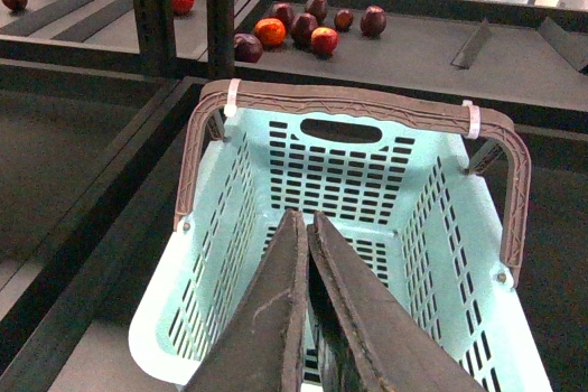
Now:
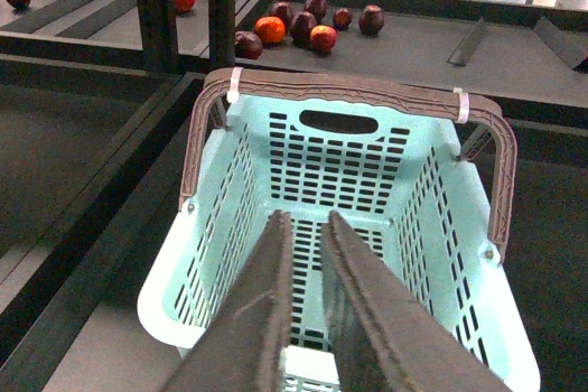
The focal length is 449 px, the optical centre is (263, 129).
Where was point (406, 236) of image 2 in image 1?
[410, 250]
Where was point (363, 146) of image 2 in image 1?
[366, 155]
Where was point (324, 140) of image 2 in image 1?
[326, 150]
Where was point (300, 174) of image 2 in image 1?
[301, 184]
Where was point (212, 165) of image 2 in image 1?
[209, 179]
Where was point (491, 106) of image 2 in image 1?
[502, 121]
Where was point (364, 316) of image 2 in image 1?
on the gripper
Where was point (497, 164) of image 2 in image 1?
[510, 181]
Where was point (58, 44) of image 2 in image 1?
[54, 47]
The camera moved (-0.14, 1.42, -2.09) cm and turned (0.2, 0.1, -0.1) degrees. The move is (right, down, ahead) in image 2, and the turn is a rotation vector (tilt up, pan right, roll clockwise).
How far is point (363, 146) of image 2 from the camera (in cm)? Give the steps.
Match in image 1: (366, 155)
Lens distortion: small
Without the rotation = (366, 155) rotated by (-0.2, -0.1, 0.1) degrees = (365, 157)
Parallax in y = 157 - 146 = 11 px
Pixels from centre = 157 - 129 = 28 px
Depth = (focal length * move down - pixels from centre * move ahead) / parallax = (449 * 1.42 - 28 * (-2.09)) / 11 = (637.58 - (-58.52)) / 11 = 696.1 / 11 = 63.3 cm
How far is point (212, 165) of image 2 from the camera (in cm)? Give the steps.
Match in image 1: (209, 179)
Lens distortion: small
Without the rotation = (209, 179) rotated by (-0.2, -0.1, 0.1) degrees = (208, 181)
Parallax in y = 181 - 165 = 16 px
Pixels from centre = 181 - 129 = 52 px
Depth = (focal length * move down - pixels from centre * move ahead) / parallax = (449 * 1.42 - 52 * (-2.09)) / 16 = (637.58 - (-108.68)) / 16 = 746.26 / 16 = 46.6 cm
